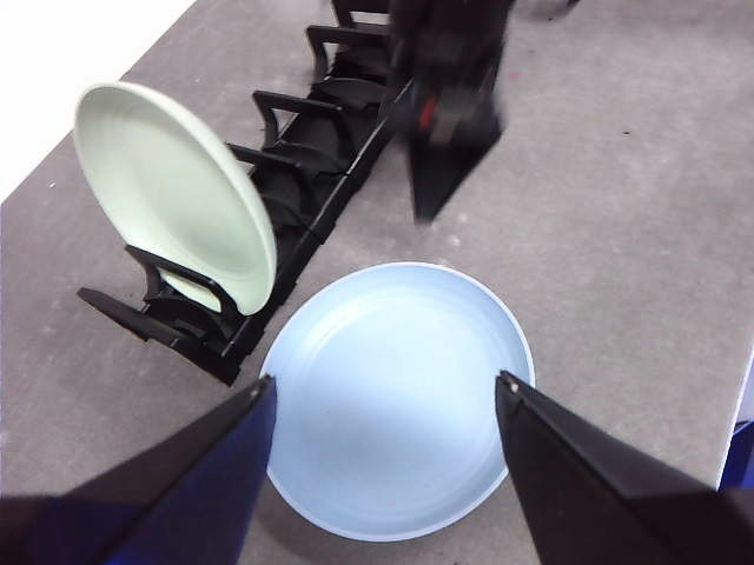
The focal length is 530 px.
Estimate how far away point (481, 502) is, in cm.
34.0
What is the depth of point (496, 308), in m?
0.379
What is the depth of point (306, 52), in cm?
64.7
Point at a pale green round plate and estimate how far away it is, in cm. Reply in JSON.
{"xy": [173, 191], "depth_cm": 43.4}
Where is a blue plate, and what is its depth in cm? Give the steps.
Pixel: (385, 365)
Endpoints: (390, 264), (409, 537)
Size in the image = √((409 - 390)² + (537 - 264)²) = 274 px
Physical size ≈ 19.5 cm
Distance from the camera = focal length × physical size / size in the image = 530 × 19.5 / 274 = 37.7 cm
